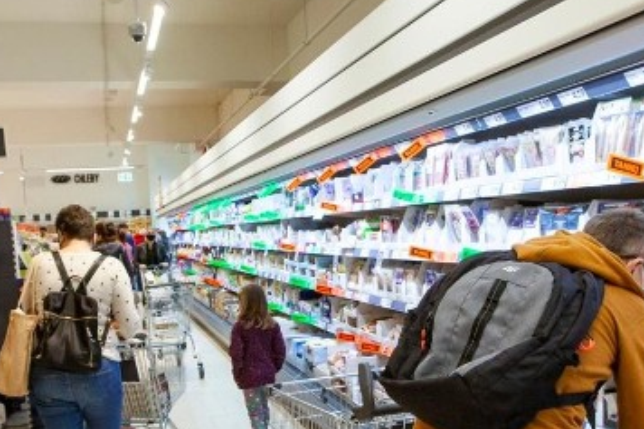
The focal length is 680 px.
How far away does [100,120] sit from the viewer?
1736 centimetres

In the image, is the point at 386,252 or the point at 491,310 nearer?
the point at 491,310

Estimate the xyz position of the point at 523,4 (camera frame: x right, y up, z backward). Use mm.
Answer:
(787, 803, -2769)

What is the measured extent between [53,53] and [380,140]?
7.16m

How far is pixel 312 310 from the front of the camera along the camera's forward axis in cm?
685

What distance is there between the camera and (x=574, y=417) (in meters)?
1.49

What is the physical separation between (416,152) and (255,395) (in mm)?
2098

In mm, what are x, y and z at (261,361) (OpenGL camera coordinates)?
(-426, -1044, -4671)

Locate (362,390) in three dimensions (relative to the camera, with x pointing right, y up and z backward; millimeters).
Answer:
(122, -536, -2005)

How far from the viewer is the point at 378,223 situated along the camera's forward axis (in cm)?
512

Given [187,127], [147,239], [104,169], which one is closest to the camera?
[147,239]

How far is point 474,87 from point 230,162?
693 centimetres

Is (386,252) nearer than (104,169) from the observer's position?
Yes

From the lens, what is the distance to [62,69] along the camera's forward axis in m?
10.00

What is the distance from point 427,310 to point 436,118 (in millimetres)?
2084

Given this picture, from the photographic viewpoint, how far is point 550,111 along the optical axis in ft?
10.5

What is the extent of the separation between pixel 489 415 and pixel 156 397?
11.3 feet

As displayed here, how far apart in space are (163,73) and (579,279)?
948 centimetres

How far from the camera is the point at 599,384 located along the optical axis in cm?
145

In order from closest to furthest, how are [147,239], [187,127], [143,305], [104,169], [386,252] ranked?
[386,252] < [143,305] < [147,239] < [187,127] < [104,169]

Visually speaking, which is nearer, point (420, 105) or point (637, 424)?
point (637, 424)

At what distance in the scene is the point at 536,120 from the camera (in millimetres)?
3641

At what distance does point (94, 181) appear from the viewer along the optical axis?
22.4 metres
